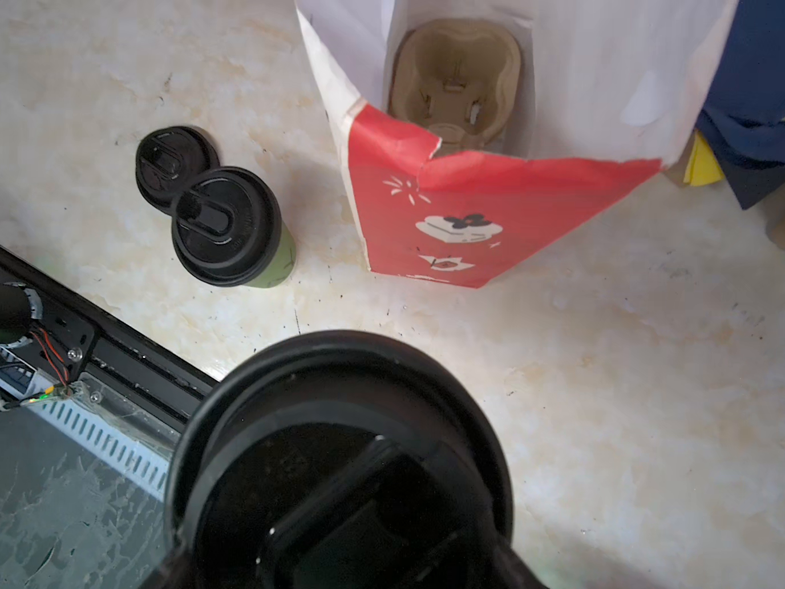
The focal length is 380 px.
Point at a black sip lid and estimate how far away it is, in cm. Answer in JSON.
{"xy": [175, 153], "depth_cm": 40.3}
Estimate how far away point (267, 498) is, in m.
0.084
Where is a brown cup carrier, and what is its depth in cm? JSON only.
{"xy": [456, 72], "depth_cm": 37.8}
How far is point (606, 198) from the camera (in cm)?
13.5
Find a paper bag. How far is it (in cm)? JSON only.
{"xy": [456, 215], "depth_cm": 16.8}
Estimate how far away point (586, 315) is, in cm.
35.9
